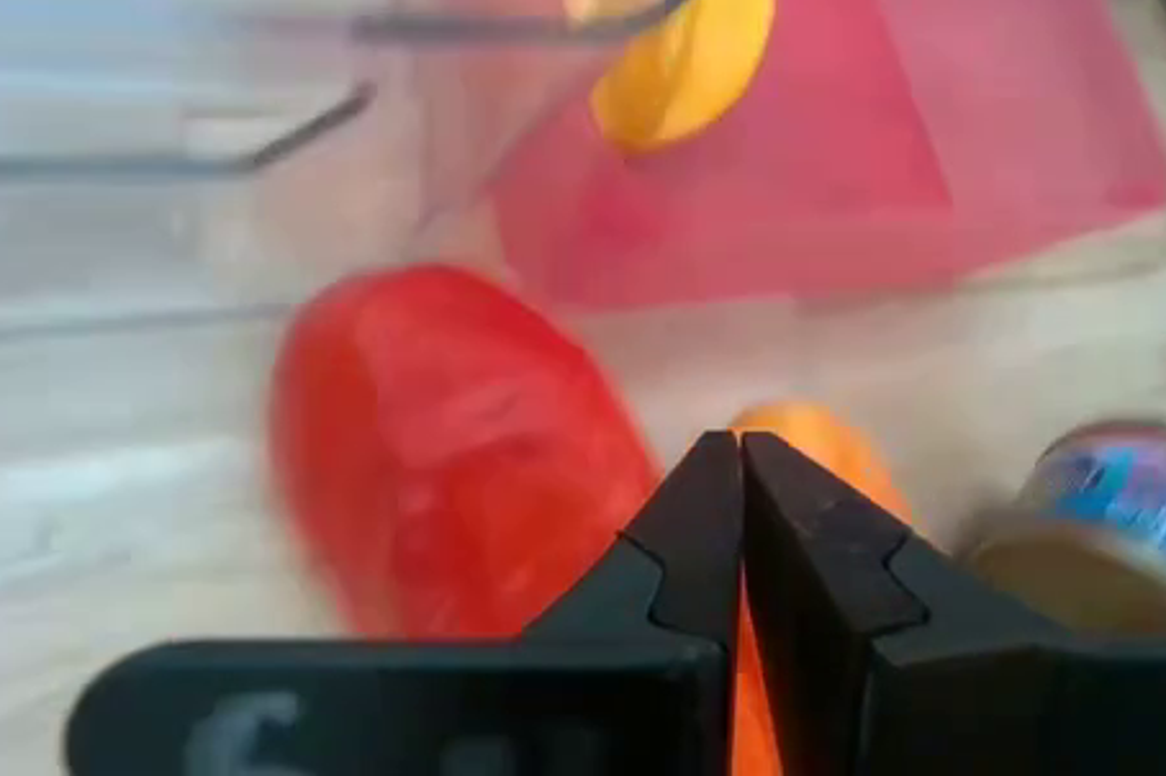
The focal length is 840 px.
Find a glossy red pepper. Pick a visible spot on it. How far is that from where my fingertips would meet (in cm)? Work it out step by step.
Where the fingertips would meet: pixel (747, 468), depth ≈ 11.0 cm
Glossy red pepper: pixel (448, 456), depth ≈ 13.5 cm
Ahead = object depth − fingertip depth = 13.5 − 11.0 = 2.5 cm
Right of the fingertips ≈ -4.6 cm
Down from the fingertips ≈ 0.3 cm
Total distance = √(ahead² + right² + down²) = √(2.5² + (-4.6)² + 0.3²) = 5.2 cm
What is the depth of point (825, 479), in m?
0.089
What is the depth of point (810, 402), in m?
0.230
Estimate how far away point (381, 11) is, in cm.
20.7
